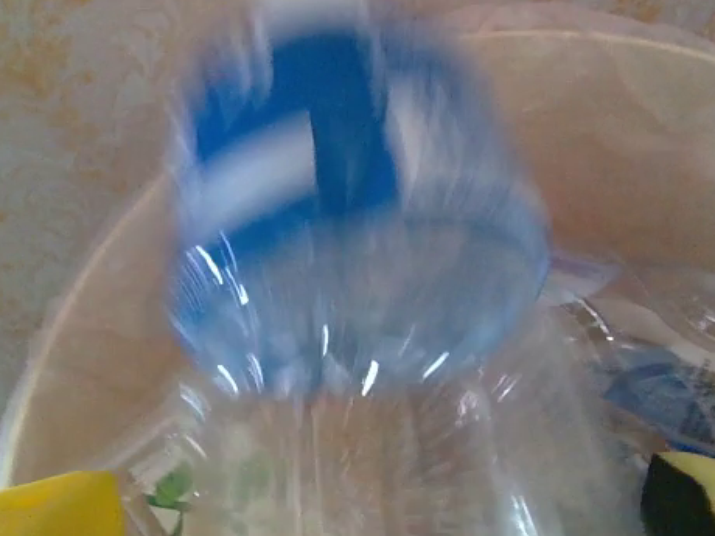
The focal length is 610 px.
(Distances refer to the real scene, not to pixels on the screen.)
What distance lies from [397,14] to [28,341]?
0.23m

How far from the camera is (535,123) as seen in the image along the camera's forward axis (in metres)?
0.23

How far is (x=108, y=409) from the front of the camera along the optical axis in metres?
0.20

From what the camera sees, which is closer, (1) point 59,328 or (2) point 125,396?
(1) point 59,328

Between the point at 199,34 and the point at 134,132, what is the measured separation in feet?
0.15

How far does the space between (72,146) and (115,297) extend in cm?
6.9

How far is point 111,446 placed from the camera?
0.20 m

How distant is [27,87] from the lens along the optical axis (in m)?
0.20

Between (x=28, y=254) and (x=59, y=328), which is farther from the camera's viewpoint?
(x=28, y=254)

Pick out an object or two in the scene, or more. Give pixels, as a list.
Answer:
- blurred clear bottle [348,199]

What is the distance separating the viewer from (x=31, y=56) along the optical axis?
0.20 meters

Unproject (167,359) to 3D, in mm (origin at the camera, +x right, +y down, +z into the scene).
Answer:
(-68, 33, 220)

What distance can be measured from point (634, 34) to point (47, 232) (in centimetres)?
23.3

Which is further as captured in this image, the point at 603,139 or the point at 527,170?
the point at 527,170

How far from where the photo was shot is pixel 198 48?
0.736 feet

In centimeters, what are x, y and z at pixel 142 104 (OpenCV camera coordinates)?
(-8.1, -6.1, 23.0)

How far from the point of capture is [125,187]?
0.25 m

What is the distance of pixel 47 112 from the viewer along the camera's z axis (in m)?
0.21
